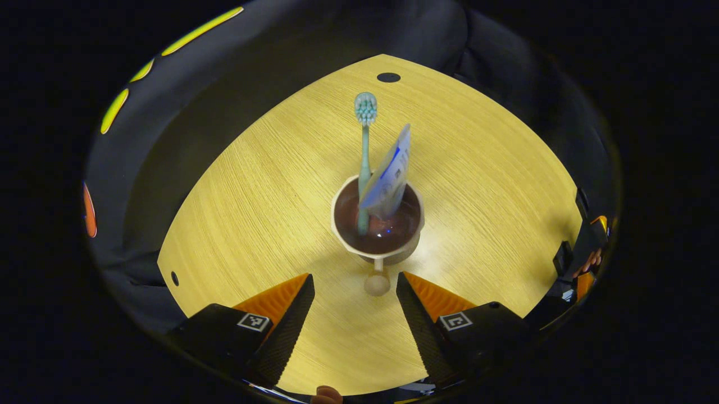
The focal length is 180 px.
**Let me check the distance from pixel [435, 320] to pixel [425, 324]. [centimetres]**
That's roughly 0.6 centimetres.

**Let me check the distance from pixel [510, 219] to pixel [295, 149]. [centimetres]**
That's roughly 48.0 centimetres.

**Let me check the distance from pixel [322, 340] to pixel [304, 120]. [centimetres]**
That's roughly 55.7 centimetres.

